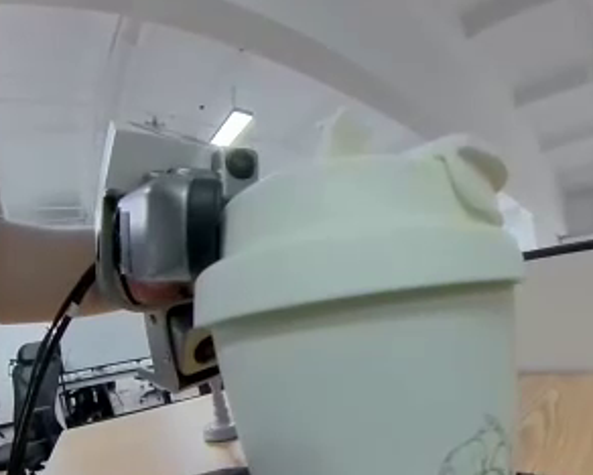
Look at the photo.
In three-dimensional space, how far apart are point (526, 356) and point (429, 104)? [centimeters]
Somewhere around 205.0 centimeters.
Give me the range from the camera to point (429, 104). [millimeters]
Somewhere near 2074 millimeters.
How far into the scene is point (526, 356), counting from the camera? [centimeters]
47.4 centimeters from the camera.
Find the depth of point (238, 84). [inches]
Depth: 146.8 inches.
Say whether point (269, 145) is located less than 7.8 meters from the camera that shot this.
Yes
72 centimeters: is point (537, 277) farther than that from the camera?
No
